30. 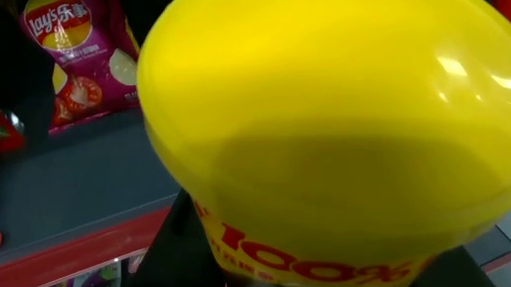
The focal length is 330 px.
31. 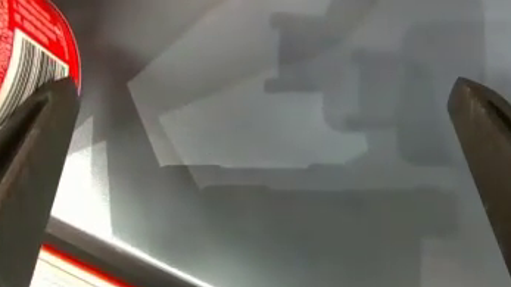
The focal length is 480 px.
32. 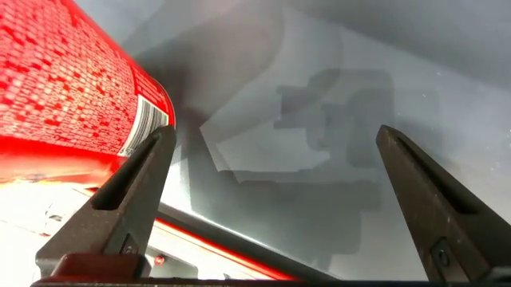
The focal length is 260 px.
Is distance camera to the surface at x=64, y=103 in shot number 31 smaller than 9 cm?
Nope

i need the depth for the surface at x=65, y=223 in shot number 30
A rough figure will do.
34 cm

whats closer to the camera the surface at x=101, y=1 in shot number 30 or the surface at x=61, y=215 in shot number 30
The surface at x=61, y=215 in shot number 30

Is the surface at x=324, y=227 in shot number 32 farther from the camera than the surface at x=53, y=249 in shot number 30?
Nope

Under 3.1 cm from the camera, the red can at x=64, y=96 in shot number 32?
Nope

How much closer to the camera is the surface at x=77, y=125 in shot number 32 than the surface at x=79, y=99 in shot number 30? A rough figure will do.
34 cm

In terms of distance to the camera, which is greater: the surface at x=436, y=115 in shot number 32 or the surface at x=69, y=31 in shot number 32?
The surface at x=436, y=115 in shot number 32

